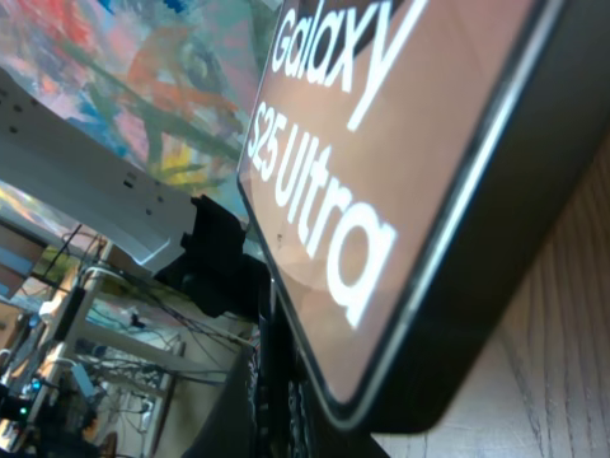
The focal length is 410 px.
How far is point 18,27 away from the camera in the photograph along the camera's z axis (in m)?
0.886

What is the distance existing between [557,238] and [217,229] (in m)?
0.261

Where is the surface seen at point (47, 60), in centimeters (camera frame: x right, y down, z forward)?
(-63.7, -41.8, 95.4)

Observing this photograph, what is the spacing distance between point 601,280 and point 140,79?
983 mm

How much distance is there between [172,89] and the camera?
0.965 meters

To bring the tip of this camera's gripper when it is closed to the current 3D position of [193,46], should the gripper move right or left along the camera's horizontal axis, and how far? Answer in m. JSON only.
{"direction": "left", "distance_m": 0.230}

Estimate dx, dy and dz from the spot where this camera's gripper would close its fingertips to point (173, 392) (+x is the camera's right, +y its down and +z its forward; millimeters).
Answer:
(-719, 870, 2123)

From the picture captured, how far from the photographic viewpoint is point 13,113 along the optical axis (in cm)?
26.4

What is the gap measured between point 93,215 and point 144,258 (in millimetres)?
55

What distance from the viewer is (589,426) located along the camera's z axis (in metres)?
0.228

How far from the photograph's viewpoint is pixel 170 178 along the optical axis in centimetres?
124.4

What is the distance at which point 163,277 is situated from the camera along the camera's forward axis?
1.146ft

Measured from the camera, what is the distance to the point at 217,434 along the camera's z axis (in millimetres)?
62

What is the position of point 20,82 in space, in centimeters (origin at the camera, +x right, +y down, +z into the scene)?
(-75.9, -39.4, 102.3)

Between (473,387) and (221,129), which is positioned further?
(221,129)

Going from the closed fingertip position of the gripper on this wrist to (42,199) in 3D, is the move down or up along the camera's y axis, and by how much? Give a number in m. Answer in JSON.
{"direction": "up", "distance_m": 0.057}

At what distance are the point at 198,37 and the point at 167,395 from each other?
1978mm

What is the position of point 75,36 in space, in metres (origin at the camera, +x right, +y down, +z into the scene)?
(-0.521, -0.438, 0.881)

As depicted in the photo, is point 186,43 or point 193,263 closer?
point 193,263

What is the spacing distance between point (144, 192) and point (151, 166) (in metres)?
0.953

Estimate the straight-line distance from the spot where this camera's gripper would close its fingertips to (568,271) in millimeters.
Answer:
246

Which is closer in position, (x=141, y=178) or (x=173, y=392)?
(x=141, y=178)

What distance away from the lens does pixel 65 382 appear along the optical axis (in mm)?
1314

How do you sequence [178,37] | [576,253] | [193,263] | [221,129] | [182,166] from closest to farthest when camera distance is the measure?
1. [576,253]
2. [193,263]
3. [178,37]
4. [221,129]
5. [182,166]

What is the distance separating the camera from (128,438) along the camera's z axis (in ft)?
7.493

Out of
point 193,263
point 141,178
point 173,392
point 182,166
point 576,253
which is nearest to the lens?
point 576,253

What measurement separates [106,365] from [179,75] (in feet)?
5.647
